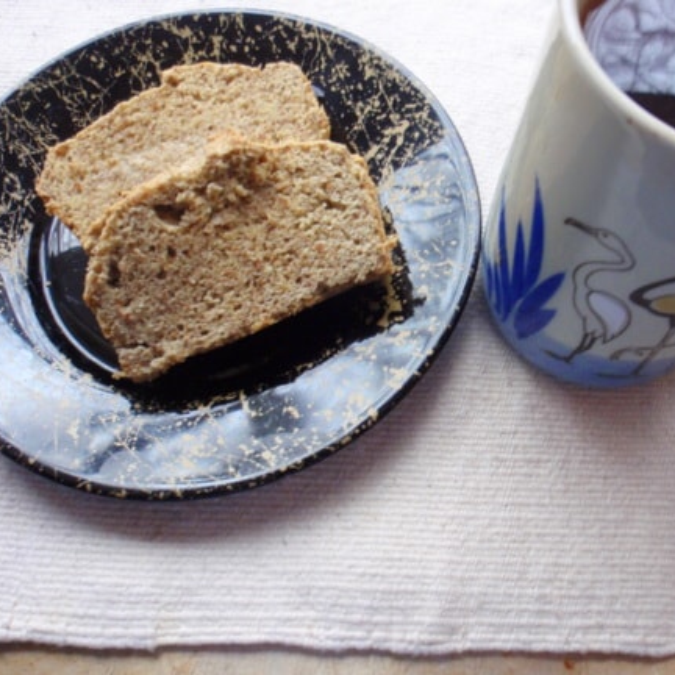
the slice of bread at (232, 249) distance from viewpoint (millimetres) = 305
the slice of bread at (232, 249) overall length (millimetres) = 90
